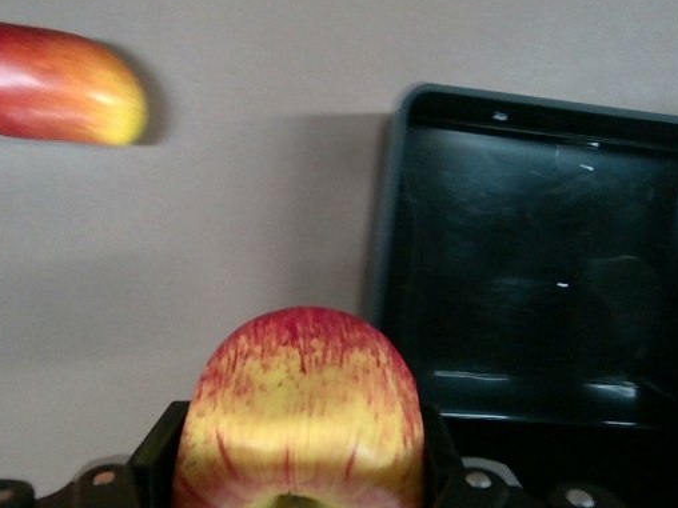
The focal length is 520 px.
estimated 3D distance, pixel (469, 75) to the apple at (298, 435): 29.7 cm
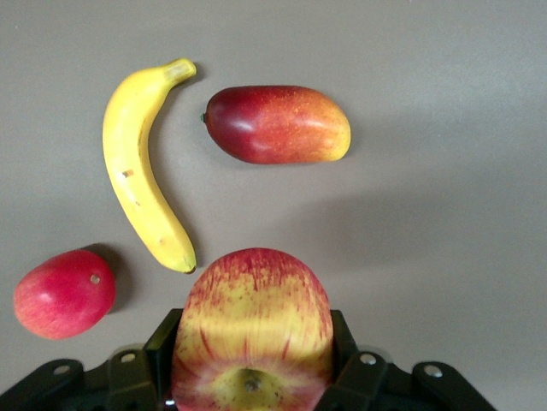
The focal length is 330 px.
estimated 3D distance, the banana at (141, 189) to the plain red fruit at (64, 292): 10.7 cm
